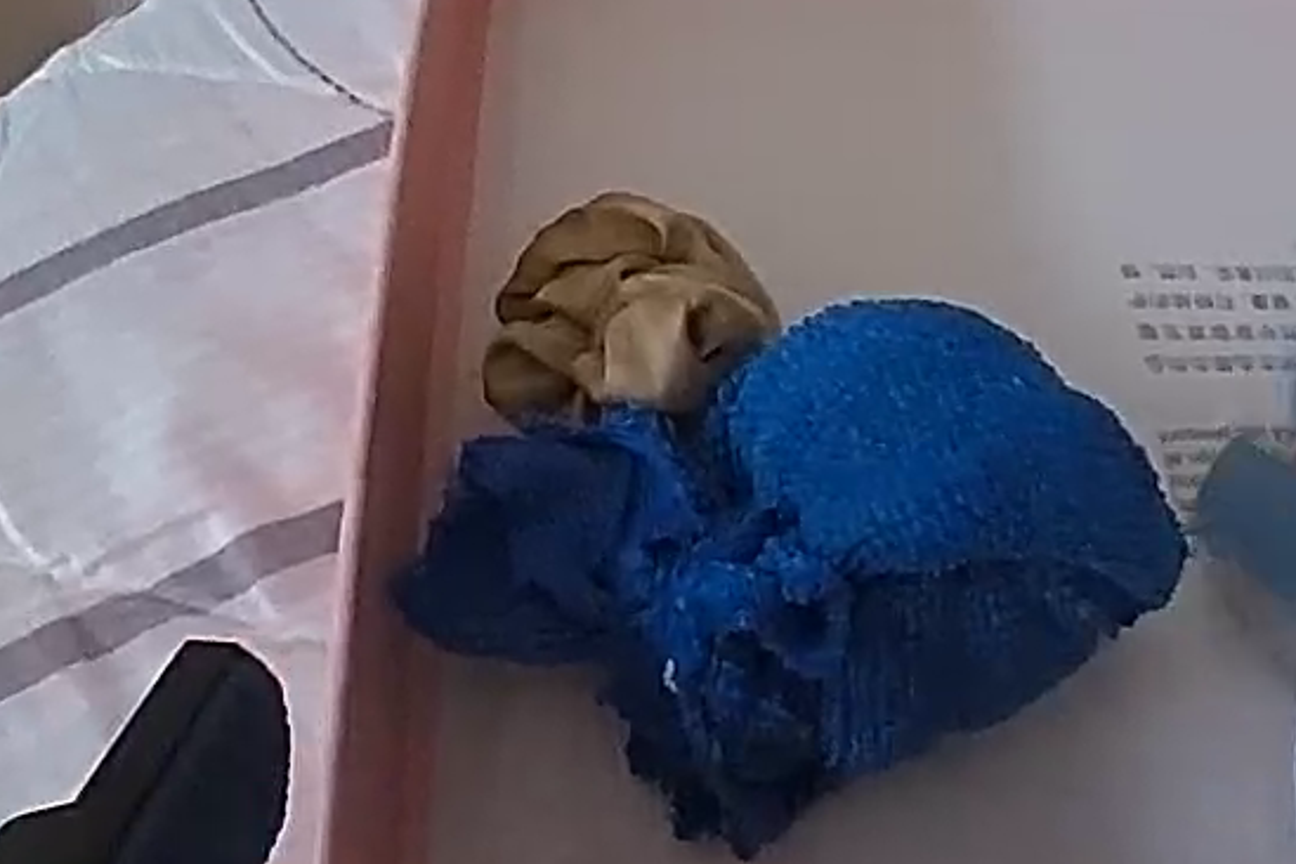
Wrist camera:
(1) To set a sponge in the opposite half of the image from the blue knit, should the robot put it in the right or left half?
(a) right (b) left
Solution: b
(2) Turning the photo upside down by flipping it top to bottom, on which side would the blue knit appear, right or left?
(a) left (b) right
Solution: b
